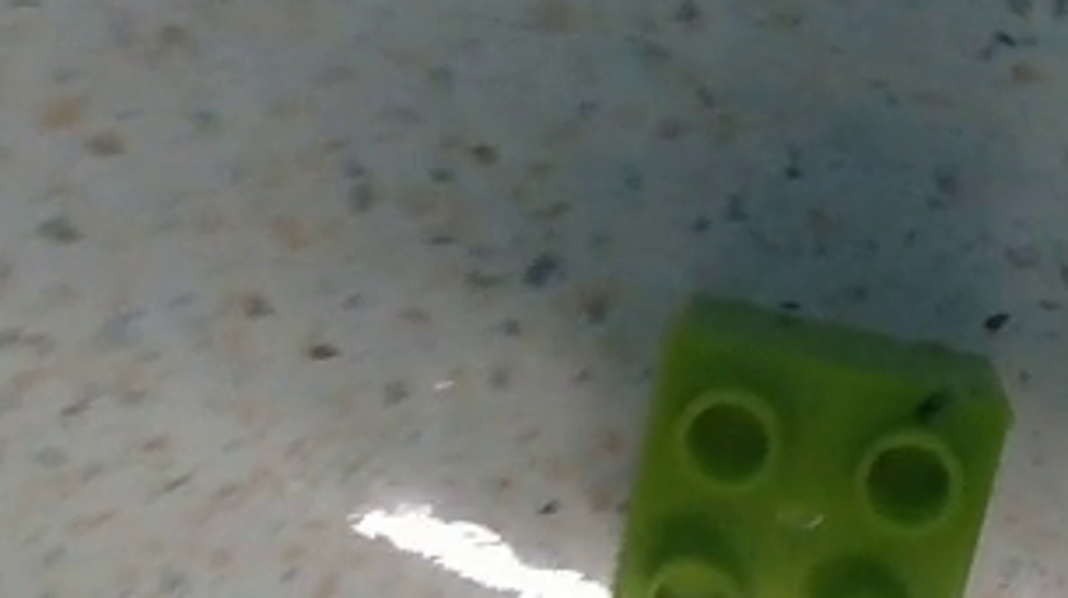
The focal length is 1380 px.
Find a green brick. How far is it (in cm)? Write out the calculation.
Location: (821, 456)
Opposite edges: (641, 465), (975, 543)
Size in the image = sqrt((975 - 641)^2 + (543 - 465)^2) = 343 px
Physical size: about 3.1 cm
Distance = focal length * physical size / size in the image = 1380 * 3.1 / 343 = 12.5 cm
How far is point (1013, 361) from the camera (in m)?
0.14
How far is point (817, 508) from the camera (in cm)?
12.3
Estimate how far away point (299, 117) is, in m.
0.14
